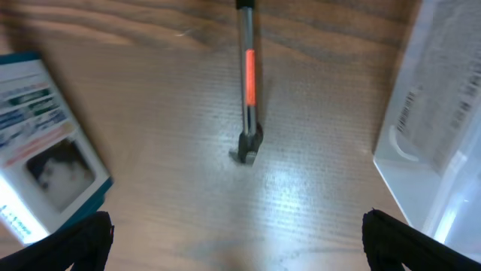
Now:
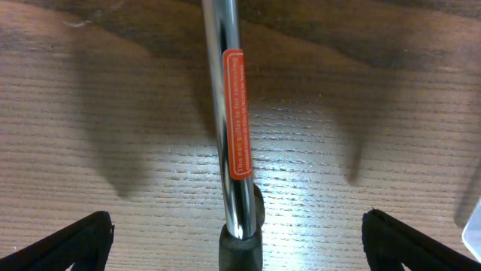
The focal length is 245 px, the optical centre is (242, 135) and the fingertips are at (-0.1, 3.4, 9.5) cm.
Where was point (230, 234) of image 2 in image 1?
[245, 132]
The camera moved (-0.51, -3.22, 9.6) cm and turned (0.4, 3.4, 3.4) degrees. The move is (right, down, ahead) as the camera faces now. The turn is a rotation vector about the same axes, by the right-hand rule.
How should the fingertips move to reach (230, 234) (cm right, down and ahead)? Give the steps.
In image 1: (245, 132)
Lens distortion: small
Without the rotation = (245, 132) rotated by (-0.4, -3.4, -3.4) degrees = (230, 134)
Disparity in y = 134 - 234 = -100 px
Pixels from centre = 134 - 135 = -1 px
Depth = (focal length * move down - pixels from centre * move ahead) / disparity = (245 * (-3.22) - (-1) * 9.6) / (-100) = (-788.9 - (-9.6)) / (-100) = -779.3 / (-100) = 7.8 cm
Right of the camera = (x - centre x) * depth / focal length = (230 - 242) * 7.8 / 245 = -0.4 cm
Down from the camera = (y - centre y) * depth / focal length = (234 - 135) * 7.8 / 245 = 3.2 cm
From the fingertips = (right, down, depth) - fingertips = (-0.4, 3.2, 7.8) - (-0.1, 3.4, 9.5) = (-0.3, -0.2, -1.7) cm
Would closing now pinch that exact spot? yes
